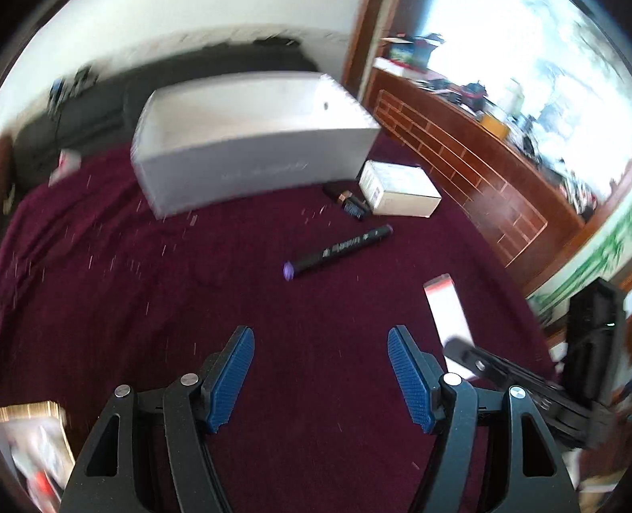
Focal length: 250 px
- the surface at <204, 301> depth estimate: 212 mm
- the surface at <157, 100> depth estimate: 252 mm
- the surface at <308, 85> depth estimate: 352 mm
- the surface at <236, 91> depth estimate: 311 mm
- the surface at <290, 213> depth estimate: 297 mm
